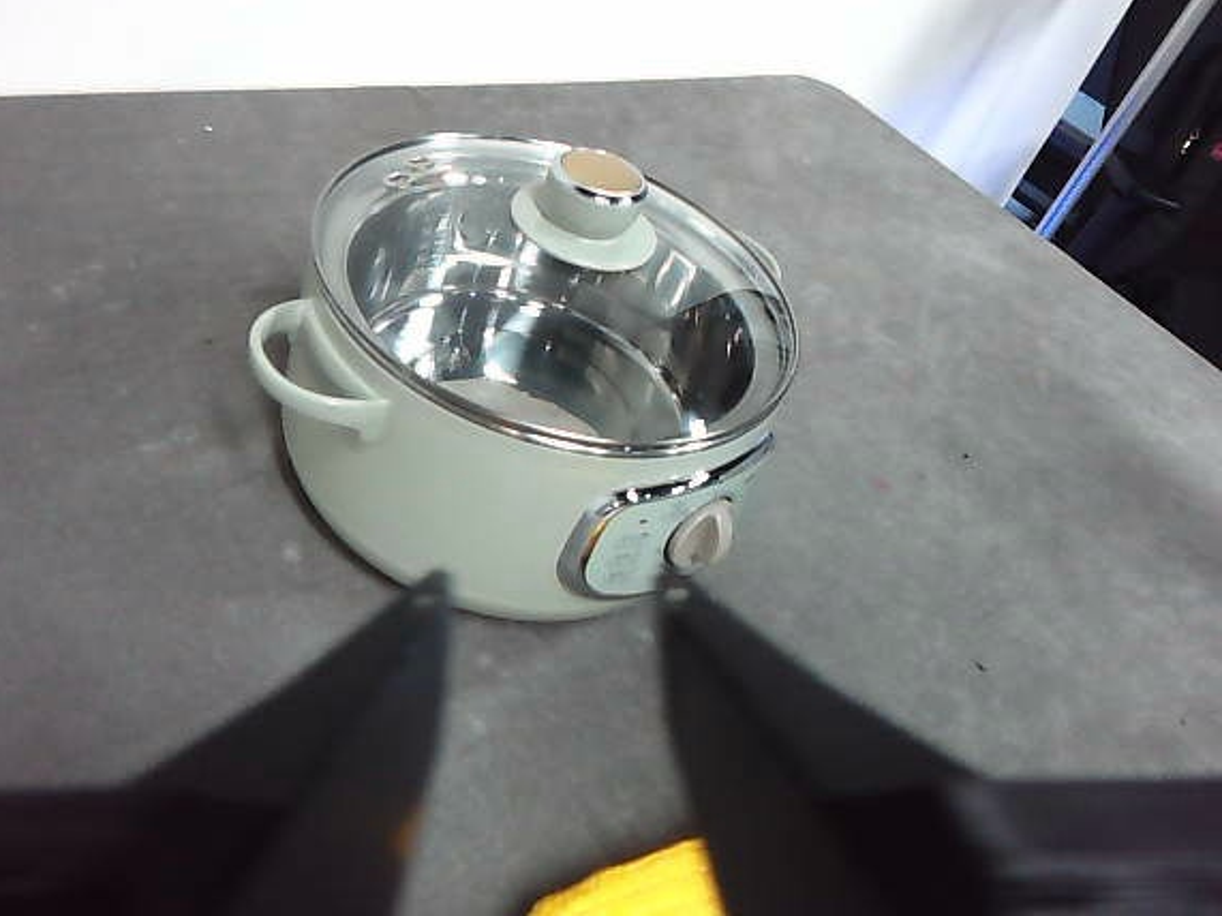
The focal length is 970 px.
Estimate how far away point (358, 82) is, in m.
0.85
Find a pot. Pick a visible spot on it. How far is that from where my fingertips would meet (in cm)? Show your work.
Where the fingertips would meet: pixel (552, 599), depth ≈ 13.3 cm
Pot: pixel (497, 489), depth ≈ 39.6 cm
Ahead = object depth - fingertip depth = 39.6 - 13.3 = 26.3 cm
Right of the fingertips ≈ -2.2 cm
Down from the fingertips ≈ 0.8 cm
Straight-line distance = √(ahead² + right² + down²) = √(26.3² + (-2.2)² + 0.8²) = 26.4 cm
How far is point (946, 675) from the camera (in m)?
0.53
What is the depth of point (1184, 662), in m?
0.58
